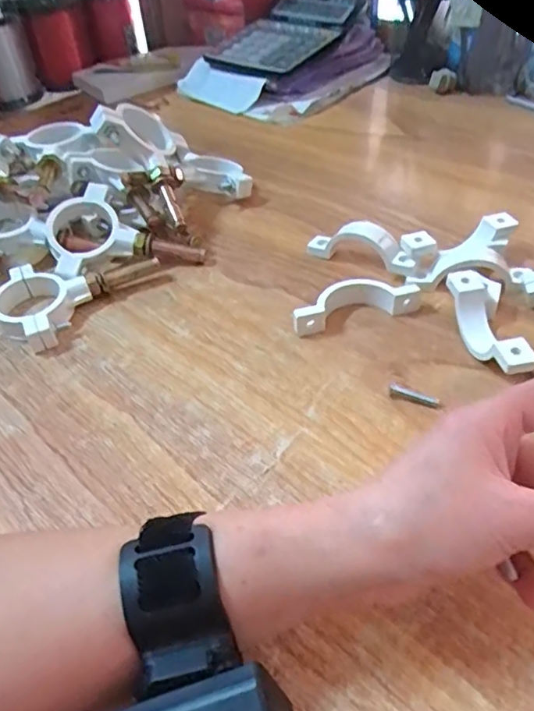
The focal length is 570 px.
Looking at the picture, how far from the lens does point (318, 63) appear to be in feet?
2.386

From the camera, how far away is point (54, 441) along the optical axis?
1.124 ft

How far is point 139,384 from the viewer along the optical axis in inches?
14.67

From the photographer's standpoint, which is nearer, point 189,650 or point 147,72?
point 189,650

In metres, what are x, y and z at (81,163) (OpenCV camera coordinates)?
(-0.162, -0.168, 0.501)

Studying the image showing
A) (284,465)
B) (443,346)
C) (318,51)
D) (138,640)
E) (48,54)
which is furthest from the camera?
(48,54)

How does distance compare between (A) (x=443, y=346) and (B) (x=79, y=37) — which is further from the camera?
(B) (x=79, y=37)

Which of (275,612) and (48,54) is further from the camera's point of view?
(48,54)

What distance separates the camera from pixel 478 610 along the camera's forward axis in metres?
0.251

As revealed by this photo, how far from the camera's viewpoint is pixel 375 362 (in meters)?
0.370

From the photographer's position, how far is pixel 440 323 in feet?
1.297

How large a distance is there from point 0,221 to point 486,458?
0.449 m

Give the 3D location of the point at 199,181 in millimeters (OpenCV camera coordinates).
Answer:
(-61, -157, 519)

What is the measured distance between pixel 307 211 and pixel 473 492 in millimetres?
363

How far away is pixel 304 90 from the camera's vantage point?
71.8 cm

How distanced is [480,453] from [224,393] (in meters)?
0.177

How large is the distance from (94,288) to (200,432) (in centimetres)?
15.7

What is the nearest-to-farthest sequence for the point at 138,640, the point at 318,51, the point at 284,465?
the point at 138,640
the point at 284,465
the point at 318,51

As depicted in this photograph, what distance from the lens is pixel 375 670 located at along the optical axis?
9.36 inches

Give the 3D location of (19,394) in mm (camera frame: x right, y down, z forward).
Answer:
(-161, 25, 370)

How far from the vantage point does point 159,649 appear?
208 mm

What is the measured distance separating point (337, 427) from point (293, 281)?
148 millimetres

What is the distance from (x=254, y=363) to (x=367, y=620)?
17.6 centimetres
